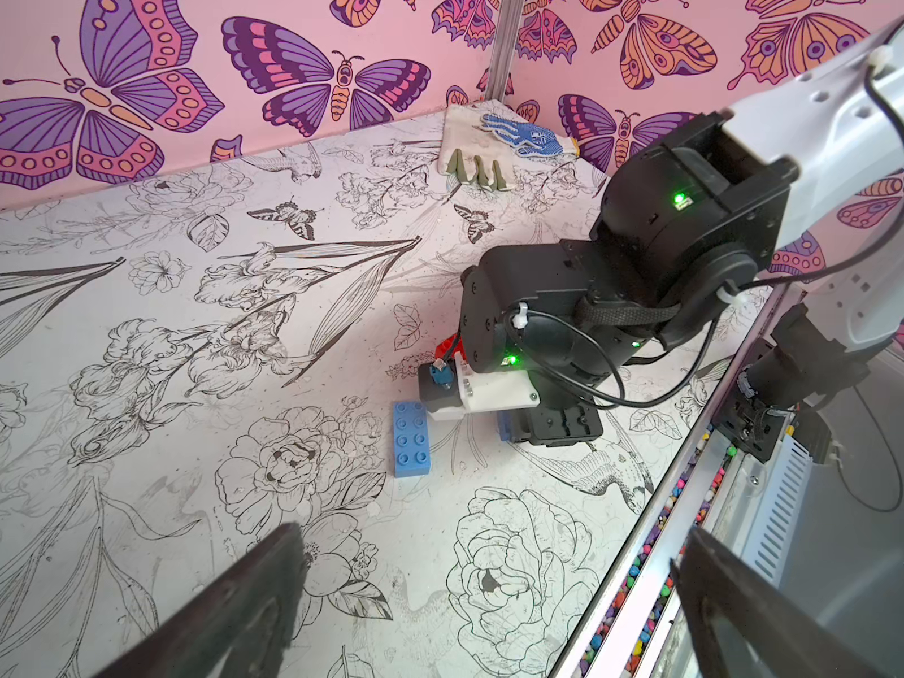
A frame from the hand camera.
The longer blue brick is on the left or the right of the end effector?
Answer: left
How far to go forward till I'm level with the longer blue brick? No need to be exact.
Answer: roughly 21 centimetres
